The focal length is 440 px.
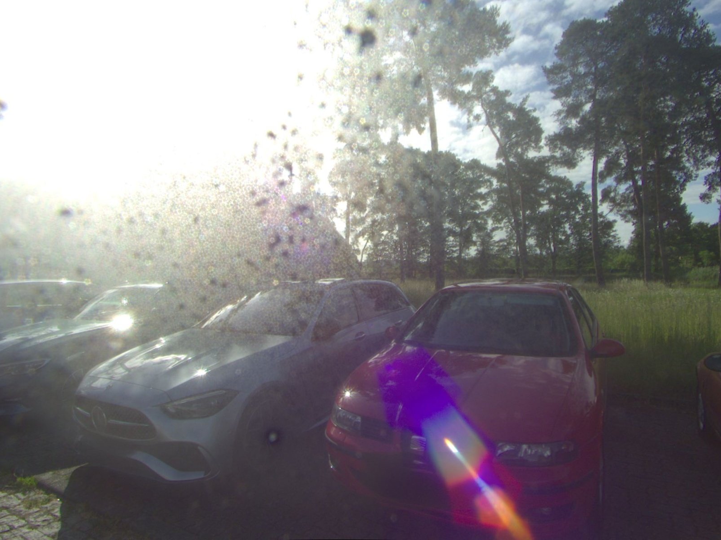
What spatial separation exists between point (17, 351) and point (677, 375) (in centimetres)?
734

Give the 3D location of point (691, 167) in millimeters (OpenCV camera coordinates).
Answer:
(25394, -7602, 35556)

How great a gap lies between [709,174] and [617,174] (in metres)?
11.3

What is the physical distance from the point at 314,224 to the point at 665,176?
43071 millimetres

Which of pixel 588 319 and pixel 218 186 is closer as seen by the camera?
pixel 588 319

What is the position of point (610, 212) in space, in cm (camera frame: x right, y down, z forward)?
(2580, -577, 4731)

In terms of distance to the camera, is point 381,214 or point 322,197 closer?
point 322,197

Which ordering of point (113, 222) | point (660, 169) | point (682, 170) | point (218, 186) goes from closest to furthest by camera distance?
point (218, 186)
point (113, 222)
point (660, 169)
point (682, 170)

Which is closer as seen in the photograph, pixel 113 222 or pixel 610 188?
pixel 113 222

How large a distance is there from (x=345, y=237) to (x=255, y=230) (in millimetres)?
41805

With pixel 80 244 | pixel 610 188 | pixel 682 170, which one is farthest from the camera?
pixel 80 244

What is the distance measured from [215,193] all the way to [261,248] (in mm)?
18379

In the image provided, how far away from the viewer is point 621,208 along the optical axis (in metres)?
48.8

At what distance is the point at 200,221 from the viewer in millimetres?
24655

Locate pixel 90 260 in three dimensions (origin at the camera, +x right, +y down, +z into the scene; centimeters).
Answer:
(-3401, -119, 5412)

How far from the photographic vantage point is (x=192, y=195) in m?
10.2

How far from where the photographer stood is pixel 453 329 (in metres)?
4.73

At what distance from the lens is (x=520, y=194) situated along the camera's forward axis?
4856 cm

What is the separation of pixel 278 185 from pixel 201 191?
6.17 ft

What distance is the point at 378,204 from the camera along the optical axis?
54084 millimetres

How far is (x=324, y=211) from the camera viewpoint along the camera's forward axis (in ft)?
48.0

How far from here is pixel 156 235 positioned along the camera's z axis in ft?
113

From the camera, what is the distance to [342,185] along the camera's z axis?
12777mm
